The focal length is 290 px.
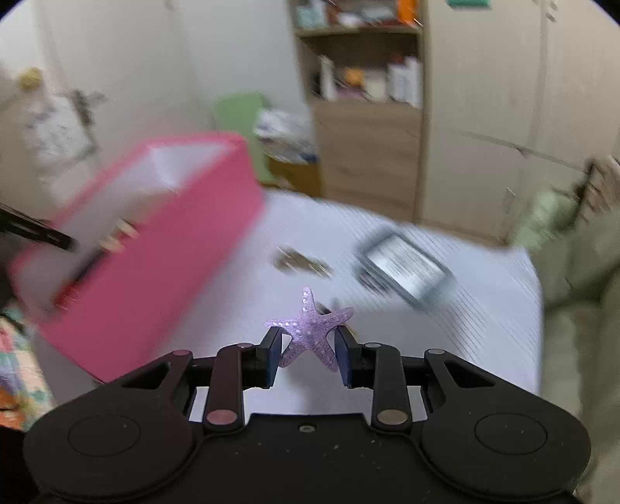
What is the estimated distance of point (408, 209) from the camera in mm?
1200

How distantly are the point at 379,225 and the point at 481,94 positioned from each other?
2.571ft

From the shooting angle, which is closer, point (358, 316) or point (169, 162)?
point (358, 316)

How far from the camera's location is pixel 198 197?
255 mm

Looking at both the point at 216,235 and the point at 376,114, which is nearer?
the point at 216,235

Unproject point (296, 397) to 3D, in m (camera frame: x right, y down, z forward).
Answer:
(-0.007, 0.101, 0.213)

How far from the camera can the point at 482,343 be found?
214mm

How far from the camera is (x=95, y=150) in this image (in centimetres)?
103.4

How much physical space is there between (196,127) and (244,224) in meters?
1.634

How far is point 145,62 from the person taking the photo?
1.073 metres

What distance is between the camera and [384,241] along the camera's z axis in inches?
11.87

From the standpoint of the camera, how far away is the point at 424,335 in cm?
22.9

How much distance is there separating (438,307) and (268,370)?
201 millimetres

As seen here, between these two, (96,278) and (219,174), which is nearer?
(96,278)

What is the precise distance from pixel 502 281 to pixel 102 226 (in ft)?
1.688

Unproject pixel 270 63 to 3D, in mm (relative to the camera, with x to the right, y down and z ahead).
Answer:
(-184, -1095, 1243)

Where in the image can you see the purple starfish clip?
(312, 333)

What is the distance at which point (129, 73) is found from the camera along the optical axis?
3.368ft
